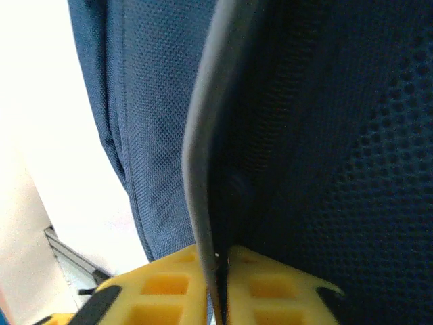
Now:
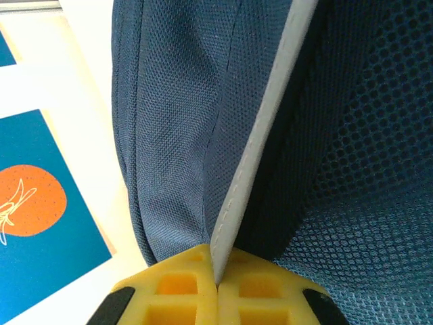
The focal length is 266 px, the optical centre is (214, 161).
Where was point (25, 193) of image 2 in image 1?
out of view
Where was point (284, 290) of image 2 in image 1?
on the gripper
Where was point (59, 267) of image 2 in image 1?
out of view
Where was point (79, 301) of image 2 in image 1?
out of view
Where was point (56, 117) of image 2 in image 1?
out of view
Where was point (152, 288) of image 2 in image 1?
on the gripper
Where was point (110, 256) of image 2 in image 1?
out of view
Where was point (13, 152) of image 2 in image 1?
out of view
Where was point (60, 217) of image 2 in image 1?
out of view
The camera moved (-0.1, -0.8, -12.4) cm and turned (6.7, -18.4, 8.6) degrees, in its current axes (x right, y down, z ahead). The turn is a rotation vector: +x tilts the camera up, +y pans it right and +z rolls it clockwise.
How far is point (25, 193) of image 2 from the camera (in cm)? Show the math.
Same point in image 1: out of view, so can't triangulate
Depth by eye ≈ 59.7 cm
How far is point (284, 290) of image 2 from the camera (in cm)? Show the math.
Same point in image 1: it moves with the camera, so can't triangulate
Depth by eye ≈ 6.3 cm
